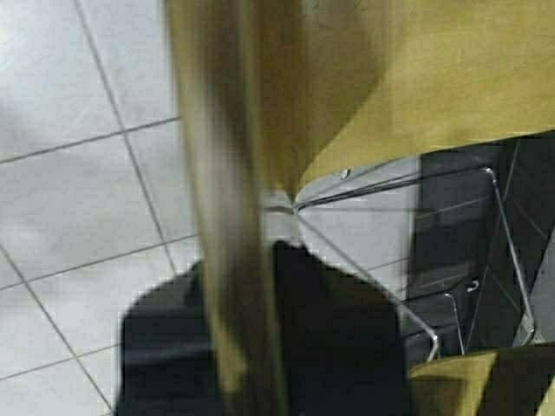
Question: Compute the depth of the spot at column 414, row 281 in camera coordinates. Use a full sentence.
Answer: The spot at column 414, row 281 lies at roughly 1.370m from the camera.

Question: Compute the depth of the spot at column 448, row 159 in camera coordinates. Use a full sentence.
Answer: The spot at column 448, row 159 lies at roughly 1.132m from the camera.

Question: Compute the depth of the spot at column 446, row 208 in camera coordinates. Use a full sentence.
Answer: The spot at column 446, row 208 lies at roughly 1.223m from the camera.

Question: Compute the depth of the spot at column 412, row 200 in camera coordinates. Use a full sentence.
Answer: The spot at column 412, row 200 lies at roughly 1.180m from the camera.

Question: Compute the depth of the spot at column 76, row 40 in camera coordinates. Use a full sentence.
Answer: The spot at column 76, row 40 lies at roughly 0.790m from the camera.

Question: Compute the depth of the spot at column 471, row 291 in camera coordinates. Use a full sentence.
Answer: The spot at column 471, row 291 lies at roughly 1.463m from the camera.

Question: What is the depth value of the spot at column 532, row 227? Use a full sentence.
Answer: Relative to the camera, the spot at column 532, row 227 sits at a depth of 1.155m.

